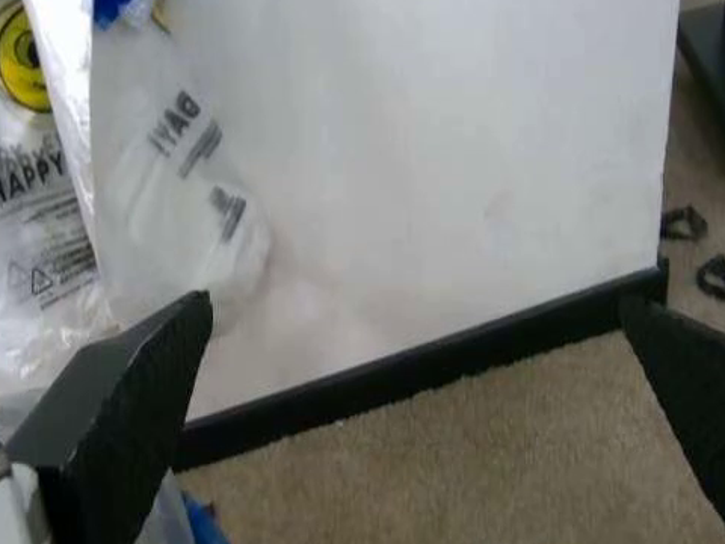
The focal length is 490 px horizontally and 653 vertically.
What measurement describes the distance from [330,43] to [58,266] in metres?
0.277

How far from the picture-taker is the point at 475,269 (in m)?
0.518

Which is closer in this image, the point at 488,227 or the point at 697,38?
the point at 488,227

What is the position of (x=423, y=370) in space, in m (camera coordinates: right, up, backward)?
(0.070, -0.084, -0.554)

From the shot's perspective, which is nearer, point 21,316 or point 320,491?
point 21,316

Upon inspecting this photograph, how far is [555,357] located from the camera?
0.553m

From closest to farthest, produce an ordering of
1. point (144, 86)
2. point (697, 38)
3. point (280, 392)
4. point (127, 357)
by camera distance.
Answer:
point (127, 357) < point (144, 86) < point (280, 392) < point (697, 38)

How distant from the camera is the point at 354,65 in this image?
0.427m

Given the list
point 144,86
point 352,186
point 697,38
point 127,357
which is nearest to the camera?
point 127,357

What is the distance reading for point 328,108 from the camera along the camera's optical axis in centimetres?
43.8

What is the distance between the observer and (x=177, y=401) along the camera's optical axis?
0.098 metres

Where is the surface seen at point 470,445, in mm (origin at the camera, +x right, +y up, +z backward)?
(114, -136, -509)

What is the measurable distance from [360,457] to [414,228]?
196mm

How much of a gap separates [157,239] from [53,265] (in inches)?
5.49

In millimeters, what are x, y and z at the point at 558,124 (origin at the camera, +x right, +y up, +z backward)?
(185, 104, -466)

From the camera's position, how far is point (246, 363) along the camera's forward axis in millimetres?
534

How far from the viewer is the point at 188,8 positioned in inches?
15.59

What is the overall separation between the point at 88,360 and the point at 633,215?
1.784 feet

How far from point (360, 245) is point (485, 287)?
5.61 inches

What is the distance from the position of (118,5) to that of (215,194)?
0.402 feet

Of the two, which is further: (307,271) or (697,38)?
(697,38)

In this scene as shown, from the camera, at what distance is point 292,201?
468 mm

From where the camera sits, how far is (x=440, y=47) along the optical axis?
0.428 metres
